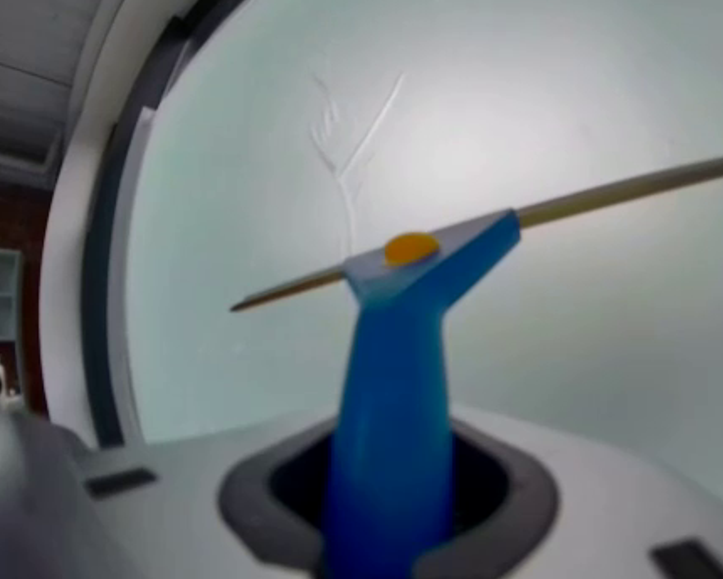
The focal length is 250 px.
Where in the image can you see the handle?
(390, 409)

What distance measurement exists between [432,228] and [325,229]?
3.09 inches

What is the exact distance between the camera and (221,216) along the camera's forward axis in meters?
0.26

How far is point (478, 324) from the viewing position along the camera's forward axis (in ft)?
0.39

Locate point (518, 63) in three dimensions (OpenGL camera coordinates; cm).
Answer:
(9.2, 13.8, -10.2)

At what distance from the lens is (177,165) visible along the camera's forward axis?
38.8 cm

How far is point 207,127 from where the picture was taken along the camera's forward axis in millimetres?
326

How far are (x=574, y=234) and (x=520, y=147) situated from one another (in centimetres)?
5.5

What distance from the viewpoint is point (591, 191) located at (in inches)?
3.47

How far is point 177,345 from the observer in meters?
0.33

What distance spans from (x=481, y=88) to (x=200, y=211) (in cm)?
33.7

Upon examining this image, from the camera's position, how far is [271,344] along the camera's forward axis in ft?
0.67

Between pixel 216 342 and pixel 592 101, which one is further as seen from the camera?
pixel 216 342

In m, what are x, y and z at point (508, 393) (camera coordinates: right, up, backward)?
(0.073, -0.053, -0.109)

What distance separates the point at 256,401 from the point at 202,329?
124mm

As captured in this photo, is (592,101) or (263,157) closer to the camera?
(592,101)

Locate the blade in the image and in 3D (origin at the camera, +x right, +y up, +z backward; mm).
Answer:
(587, 201), at (108, 42, -89)

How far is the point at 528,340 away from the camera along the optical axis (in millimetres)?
105

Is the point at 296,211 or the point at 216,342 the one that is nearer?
the point at 296,211
